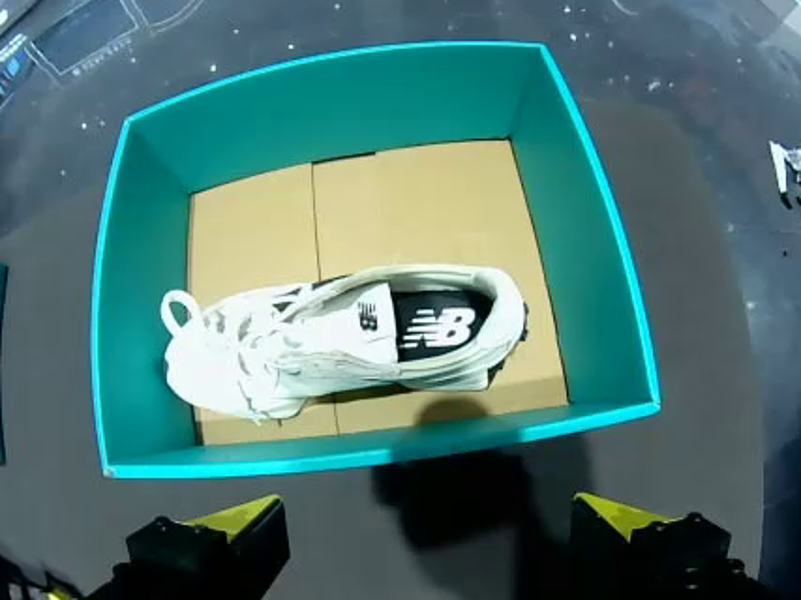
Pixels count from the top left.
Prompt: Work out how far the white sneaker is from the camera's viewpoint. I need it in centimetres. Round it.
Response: 25 centimetres

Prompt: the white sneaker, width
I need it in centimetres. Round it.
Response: 7 centimetres

